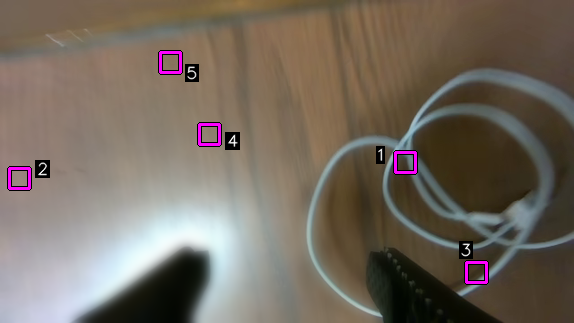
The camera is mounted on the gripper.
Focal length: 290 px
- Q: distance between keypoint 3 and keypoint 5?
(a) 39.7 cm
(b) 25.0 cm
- b
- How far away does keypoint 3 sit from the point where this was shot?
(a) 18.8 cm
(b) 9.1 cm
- a
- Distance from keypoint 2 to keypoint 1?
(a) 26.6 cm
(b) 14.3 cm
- a
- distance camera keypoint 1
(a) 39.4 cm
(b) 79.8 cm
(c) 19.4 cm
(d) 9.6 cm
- c
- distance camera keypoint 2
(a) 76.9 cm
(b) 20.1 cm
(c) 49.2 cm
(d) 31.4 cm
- b
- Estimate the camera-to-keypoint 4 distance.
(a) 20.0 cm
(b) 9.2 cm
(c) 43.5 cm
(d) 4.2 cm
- a
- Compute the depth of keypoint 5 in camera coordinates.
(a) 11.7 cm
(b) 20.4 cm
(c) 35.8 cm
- b
